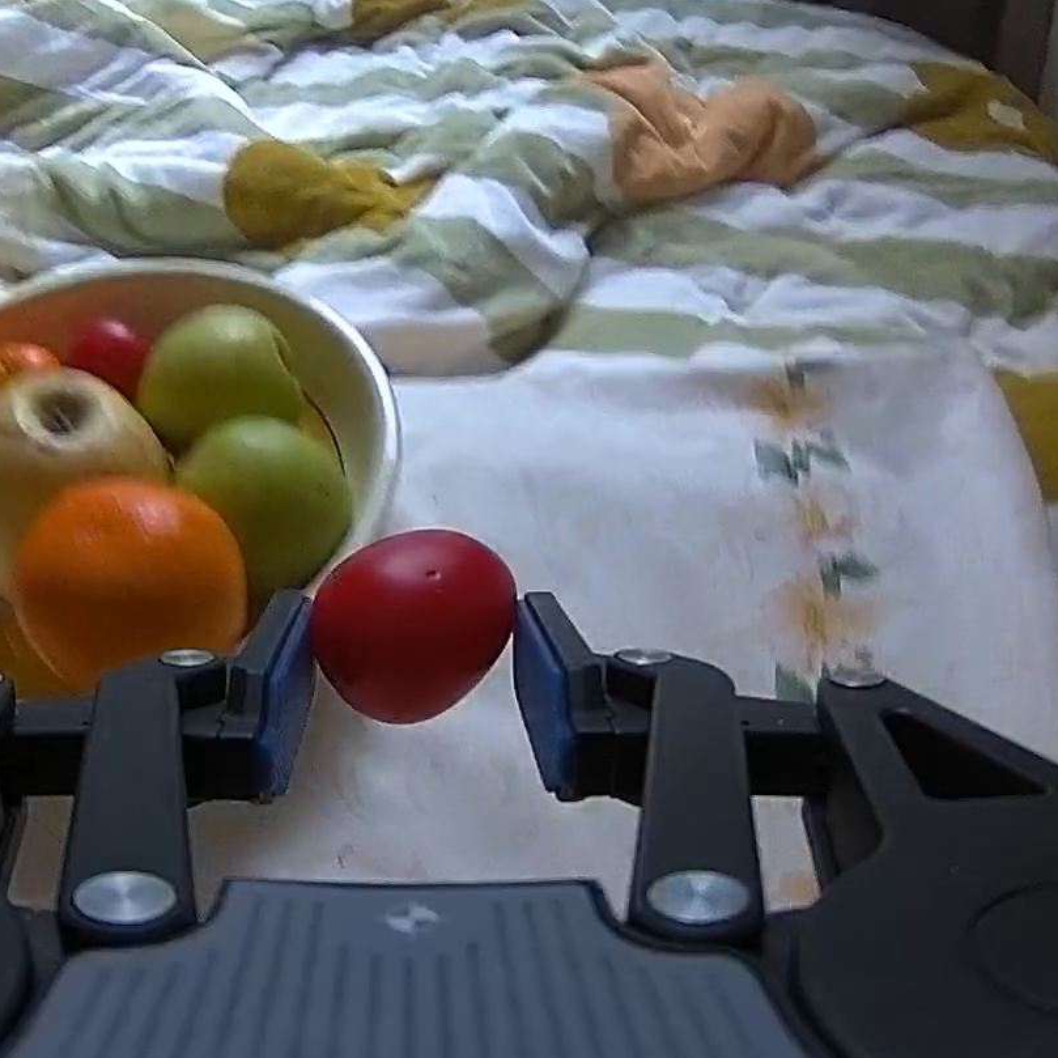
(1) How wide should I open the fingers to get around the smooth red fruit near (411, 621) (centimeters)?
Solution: Side to side, the width of the smooth red fruit near (411, 621) is about 3.0cm.
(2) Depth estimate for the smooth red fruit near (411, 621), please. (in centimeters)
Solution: The scene depth at the smooth red fruit near (411, 621) is 13.4cm.
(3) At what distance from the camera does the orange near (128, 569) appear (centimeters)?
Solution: From the lens, the orange near (128, 569) is about 21.3cm away.
